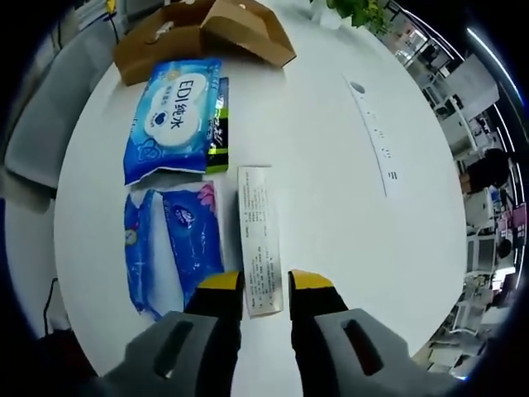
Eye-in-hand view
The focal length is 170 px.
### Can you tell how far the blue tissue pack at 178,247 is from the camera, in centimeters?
11 cm or so.

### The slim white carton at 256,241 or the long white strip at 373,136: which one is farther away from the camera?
Farther: the long white strip

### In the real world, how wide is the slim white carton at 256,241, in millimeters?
Around 28 mm, I'd say.

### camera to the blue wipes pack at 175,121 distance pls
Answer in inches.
About 6 in from the camera.

